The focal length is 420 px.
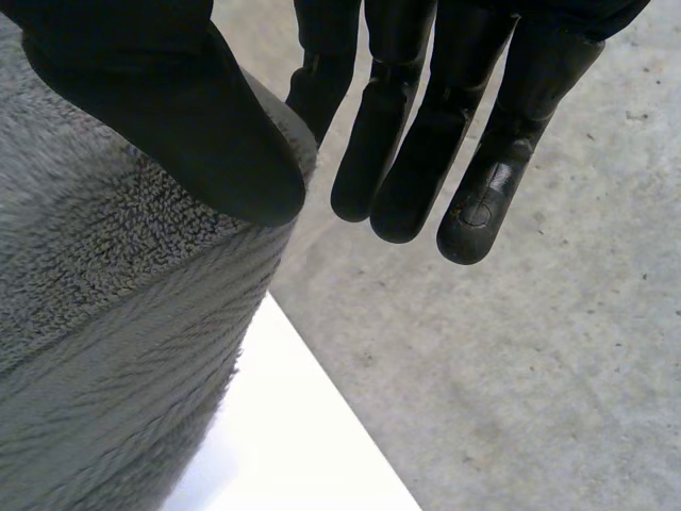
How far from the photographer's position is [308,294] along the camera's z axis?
71.3 centimetres

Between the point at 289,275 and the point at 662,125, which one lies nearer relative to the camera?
the point at 662,125

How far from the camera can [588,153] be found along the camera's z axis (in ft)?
1.808

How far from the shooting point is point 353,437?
2.072 ft

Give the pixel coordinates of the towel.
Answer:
[105, 351]

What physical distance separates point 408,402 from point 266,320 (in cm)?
25.5

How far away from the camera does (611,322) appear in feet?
1.780

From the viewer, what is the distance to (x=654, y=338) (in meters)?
0.524

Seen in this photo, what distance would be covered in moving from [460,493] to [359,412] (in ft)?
0.614

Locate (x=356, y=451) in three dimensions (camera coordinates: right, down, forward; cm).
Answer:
(3.0, 29.4, 61.3)

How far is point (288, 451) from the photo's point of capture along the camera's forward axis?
0.511m

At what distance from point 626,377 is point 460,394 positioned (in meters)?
0.214

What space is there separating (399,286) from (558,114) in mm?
327

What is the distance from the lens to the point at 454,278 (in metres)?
0.619

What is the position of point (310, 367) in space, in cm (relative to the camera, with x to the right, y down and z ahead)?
(-4.2, 18.5, 66.9)

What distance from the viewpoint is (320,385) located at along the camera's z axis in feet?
2.166
